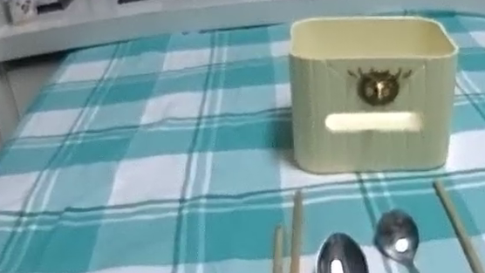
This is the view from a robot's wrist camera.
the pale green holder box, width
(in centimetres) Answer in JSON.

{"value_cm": 15.6}

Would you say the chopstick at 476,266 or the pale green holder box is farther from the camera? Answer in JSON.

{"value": "pale green holder box"}

